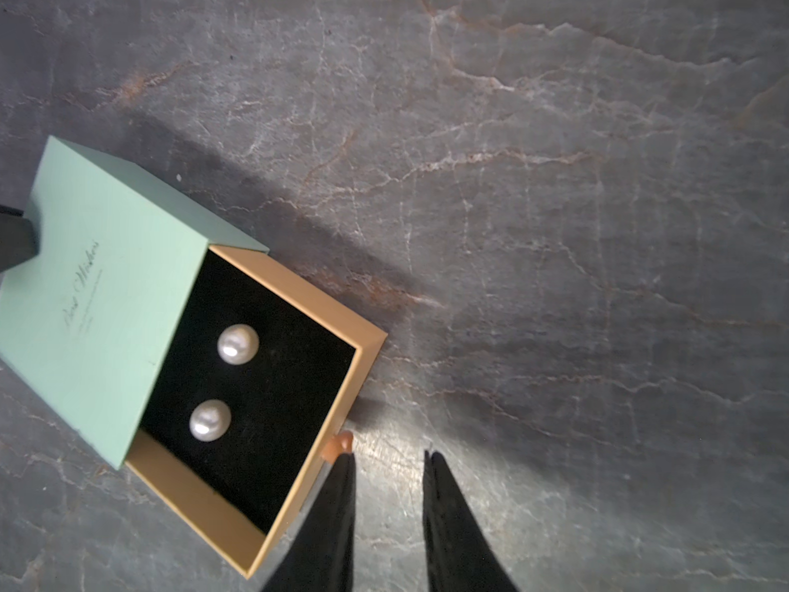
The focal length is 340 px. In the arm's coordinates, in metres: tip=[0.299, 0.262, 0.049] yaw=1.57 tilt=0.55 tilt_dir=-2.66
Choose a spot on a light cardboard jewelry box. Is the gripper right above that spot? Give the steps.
Light cardboard jewelry box: at (111, 315)
Where the gripper would land: (413, 426)
Error right in the image: about -0.106 m
Error up in the image: about 0.040 m
Image right, in the arm's axes = (cos(yaw), sin(yaw)) = (cos(1.57), sin(1.57)) = (0.001, 1.000)
Image up, in the arm's axes = (-sin(yaw), cos(yaw)) = (-1.000, 0.001)
Move = error right * image right + error up * image up = -0.106 * (0.001, 1.000) + 0.040 * (-1.000, 0.001) = (-0.040, -0.106) m
Goal = tip + move = (0.299, 0.262) + (-0.040, -0.106) = (0.259, 0.156) m
Distance to move = sqrt((-0.040)^2 + (-0.106)^2) = 0.113 m
Lined up (within 0.02 m)? 0.113 >= 0.02, so no
